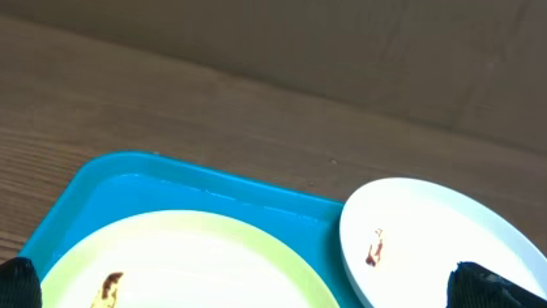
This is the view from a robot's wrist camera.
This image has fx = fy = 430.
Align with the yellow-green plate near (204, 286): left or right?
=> Left, I think.
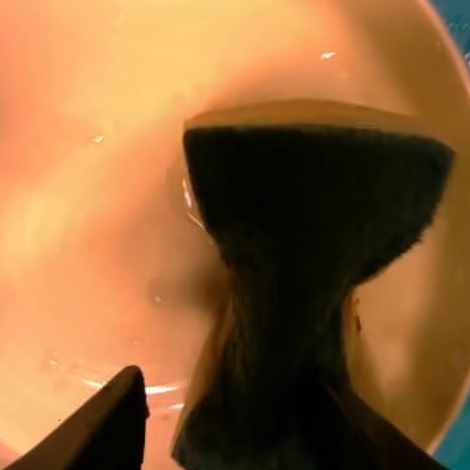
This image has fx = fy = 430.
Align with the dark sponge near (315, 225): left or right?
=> Right, I think.
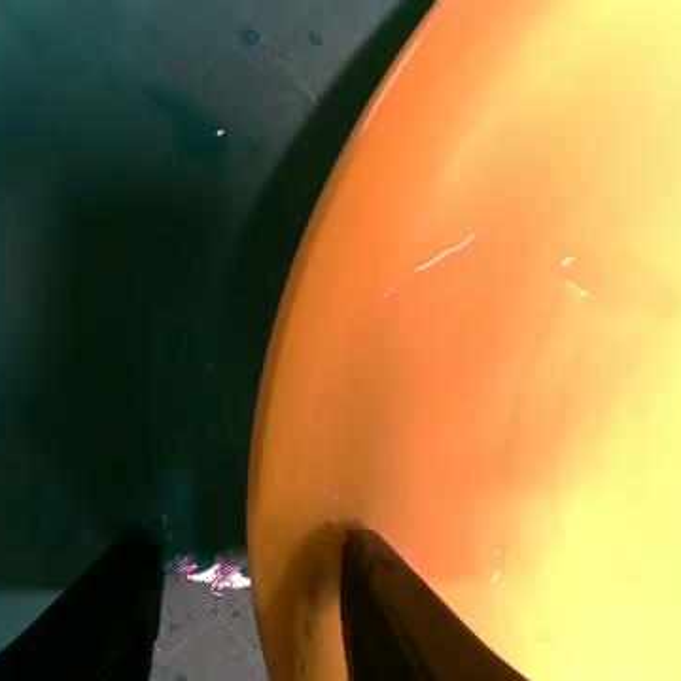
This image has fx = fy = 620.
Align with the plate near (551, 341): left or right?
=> Right, I think.
